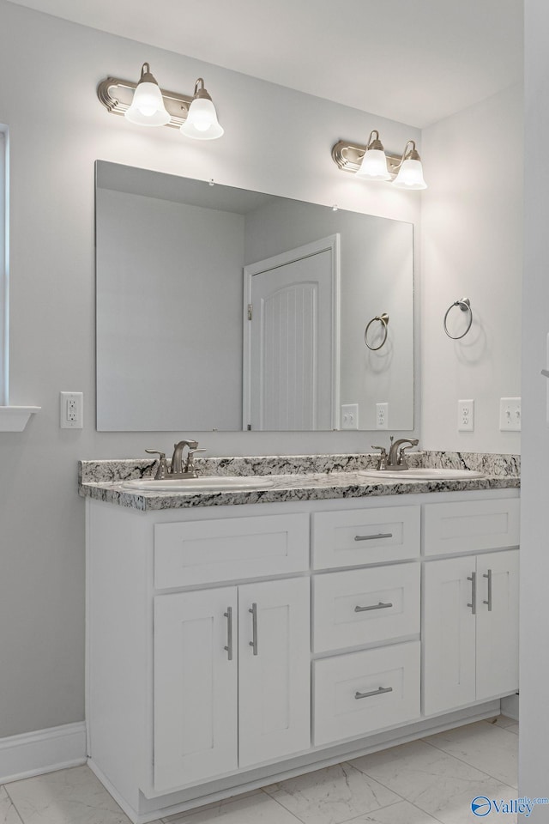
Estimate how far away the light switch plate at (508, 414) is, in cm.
268.4
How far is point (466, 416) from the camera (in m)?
2.877
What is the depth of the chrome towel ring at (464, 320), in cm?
289.5
